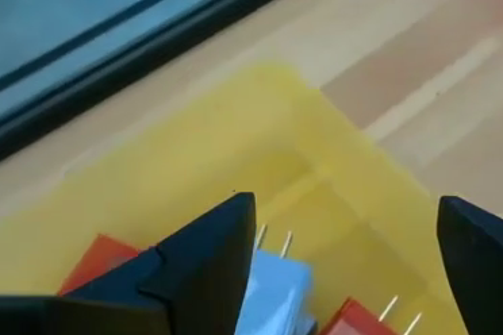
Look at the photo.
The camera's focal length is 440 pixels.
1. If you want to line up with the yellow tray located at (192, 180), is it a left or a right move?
left
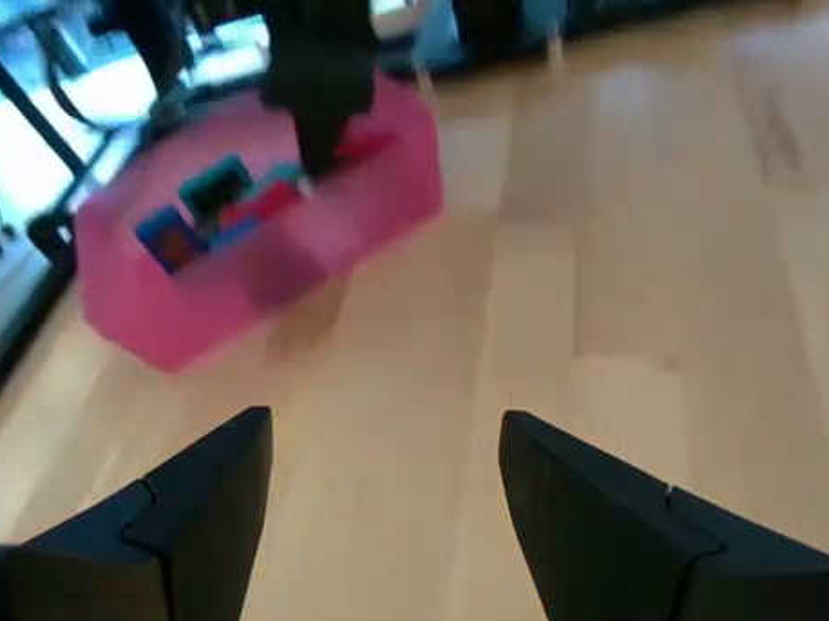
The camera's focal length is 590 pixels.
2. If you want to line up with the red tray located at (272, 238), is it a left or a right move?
left
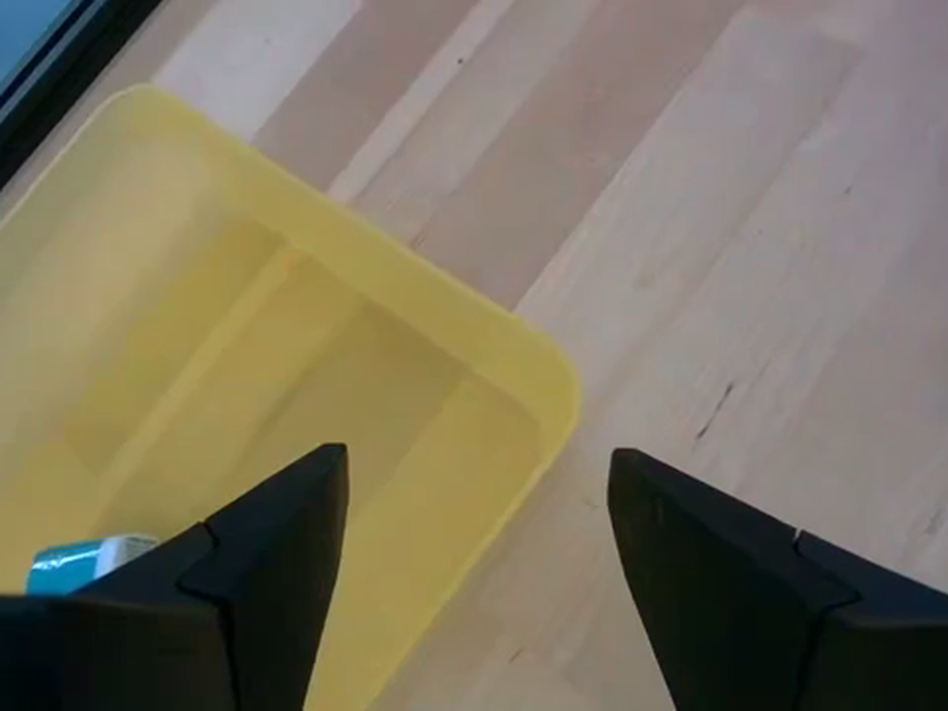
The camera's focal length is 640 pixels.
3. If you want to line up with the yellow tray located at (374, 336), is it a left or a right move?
left
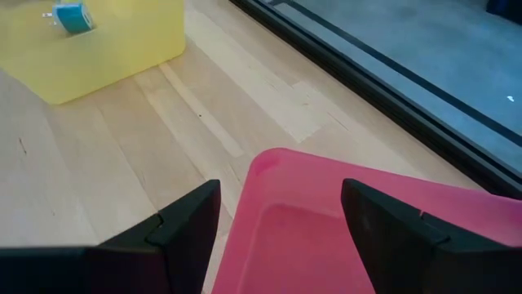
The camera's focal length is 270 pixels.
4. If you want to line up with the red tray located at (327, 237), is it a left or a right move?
right
